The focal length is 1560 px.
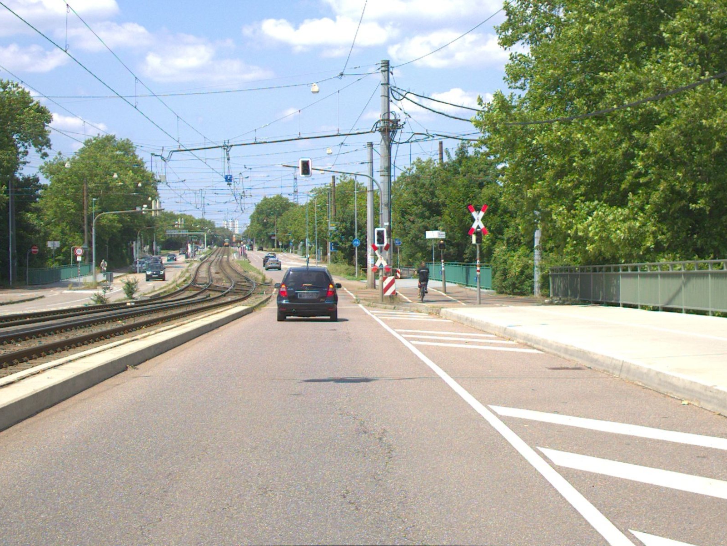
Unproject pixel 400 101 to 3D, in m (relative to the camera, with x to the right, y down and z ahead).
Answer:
(1.65, -7.48, 68.61)

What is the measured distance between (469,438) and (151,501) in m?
3.97

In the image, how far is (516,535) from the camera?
334 inches

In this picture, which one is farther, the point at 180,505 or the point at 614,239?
the point at 614,239

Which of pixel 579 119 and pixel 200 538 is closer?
pixel 200 538

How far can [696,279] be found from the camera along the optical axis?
36.6 m

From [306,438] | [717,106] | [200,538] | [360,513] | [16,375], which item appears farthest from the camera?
[717,106]

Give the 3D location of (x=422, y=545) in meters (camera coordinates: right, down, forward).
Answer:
(0.31, 1.43, 8.24)

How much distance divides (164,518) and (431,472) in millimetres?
2495

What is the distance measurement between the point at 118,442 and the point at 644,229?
33270 millimetres

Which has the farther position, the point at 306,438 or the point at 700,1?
the point at 700,1

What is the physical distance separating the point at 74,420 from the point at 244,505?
16.8ft

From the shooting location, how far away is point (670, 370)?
18.0 m

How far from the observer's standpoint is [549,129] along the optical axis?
4856 centimetres

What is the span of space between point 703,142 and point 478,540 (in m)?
38.3

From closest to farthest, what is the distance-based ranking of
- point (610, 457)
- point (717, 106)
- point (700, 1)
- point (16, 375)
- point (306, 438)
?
1. point (610, 457)
2. point (306, 438)
3. point (16, 375)
4. point (717, 106)
5. point (700, 1)

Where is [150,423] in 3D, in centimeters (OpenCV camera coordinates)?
(-191, 134, 1394)

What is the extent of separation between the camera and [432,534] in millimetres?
8410

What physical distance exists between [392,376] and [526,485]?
9628 mm

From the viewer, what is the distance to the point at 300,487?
10.1 metres

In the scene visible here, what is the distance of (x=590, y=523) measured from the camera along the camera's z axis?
8801mm

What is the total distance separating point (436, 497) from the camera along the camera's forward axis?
9808 millimetres

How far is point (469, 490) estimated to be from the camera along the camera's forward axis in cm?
1010
